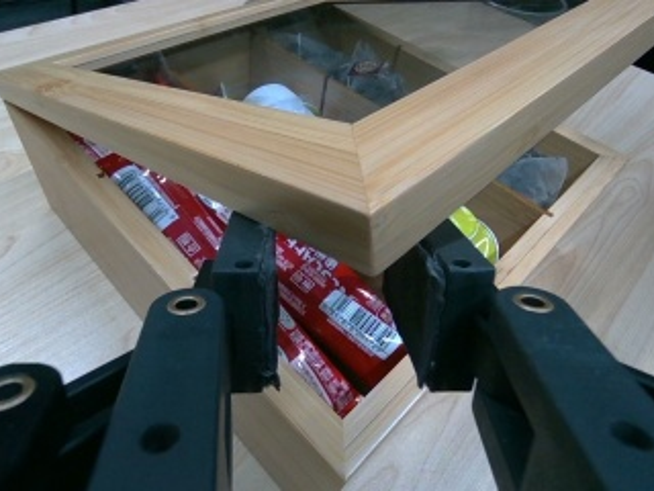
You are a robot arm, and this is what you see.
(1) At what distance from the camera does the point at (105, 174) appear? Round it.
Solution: 18 cm
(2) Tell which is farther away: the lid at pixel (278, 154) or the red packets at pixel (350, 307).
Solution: The red packets
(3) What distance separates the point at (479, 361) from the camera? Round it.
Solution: 8 cm
